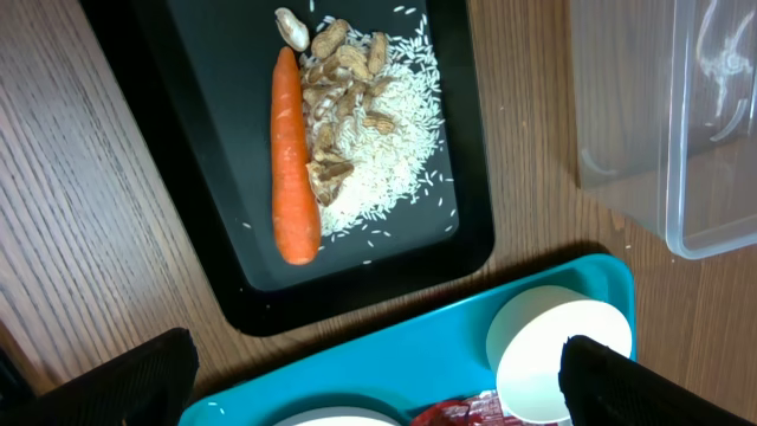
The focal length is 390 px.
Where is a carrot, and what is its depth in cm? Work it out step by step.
Pixel: (296, 208)
Opposite edges: (284, 47), (299, 263)
Size in pixels = sqrt((299 - 284)^2 + (263 - 47)^2) = 217 px
Physical size ≈ 13.4 cm
Depth = focal length * physical size / size in pixels = 390 * 13.4 / 217 = 24.1 cm
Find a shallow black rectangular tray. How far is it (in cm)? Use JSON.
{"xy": [191, 49], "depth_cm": 22.5}
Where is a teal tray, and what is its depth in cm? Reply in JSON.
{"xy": [414, 366], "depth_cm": 34.1}
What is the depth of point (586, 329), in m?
0.307
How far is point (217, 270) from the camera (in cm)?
25.1
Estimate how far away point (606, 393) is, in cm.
7.7
